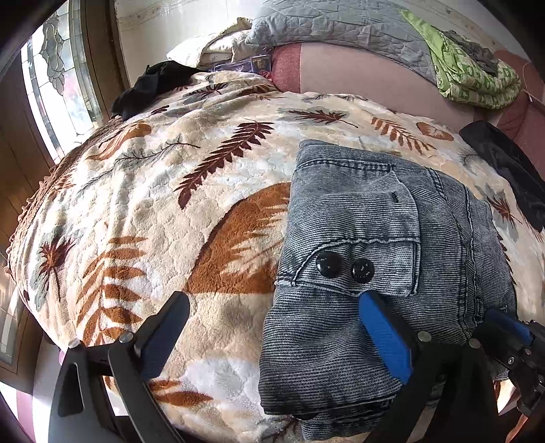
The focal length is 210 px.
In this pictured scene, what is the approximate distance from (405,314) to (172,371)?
147mm

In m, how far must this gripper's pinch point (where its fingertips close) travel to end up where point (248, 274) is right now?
0.02

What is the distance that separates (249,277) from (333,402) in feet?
0.32

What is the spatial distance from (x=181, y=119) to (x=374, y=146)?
326 millimetres

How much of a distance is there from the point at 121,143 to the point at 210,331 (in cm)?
38.4

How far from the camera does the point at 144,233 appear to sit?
6.69 inches

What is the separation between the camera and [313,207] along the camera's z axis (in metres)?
0.12

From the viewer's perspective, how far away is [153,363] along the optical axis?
6.4cm

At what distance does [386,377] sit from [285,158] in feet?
0.80

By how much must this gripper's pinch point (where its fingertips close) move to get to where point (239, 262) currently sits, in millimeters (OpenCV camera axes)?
(-24, -14, 21)

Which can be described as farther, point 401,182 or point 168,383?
point 401,182

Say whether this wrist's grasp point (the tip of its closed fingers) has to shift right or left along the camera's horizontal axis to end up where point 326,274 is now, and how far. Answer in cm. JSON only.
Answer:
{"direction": "right", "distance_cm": 2.9}

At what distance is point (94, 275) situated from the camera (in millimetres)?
140

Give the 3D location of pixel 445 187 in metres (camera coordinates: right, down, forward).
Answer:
(0.150, -0.040, 0.131)

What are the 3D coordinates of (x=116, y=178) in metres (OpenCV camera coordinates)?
(-0.222, -0.081, 0.231)

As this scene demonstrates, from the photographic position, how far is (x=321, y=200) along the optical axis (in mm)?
127

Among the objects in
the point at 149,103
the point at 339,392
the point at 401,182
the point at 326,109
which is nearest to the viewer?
the point at 339,392

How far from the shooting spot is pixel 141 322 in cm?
12.2

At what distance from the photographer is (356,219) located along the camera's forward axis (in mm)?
117

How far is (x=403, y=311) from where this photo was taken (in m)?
0.09

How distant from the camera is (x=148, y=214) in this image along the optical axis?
0.609ft

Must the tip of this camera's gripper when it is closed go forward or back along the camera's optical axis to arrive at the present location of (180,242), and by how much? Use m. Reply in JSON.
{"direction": "forward", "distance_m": 0.034}

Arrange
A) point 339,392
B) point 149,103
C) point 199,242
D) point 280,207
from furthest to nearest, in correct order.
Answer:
1. point 149,103
2. point 280,207
3. point 199,242
4. point 339,392

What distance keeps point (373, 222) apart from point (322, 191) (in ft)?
0.13

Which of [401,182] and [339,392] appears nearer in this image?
[339,392]

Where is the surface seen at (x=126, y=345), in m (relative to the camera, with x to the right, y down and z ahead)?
(-0.058, 0.044, 0.060)

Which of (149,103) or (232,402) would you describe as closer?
(232,402)
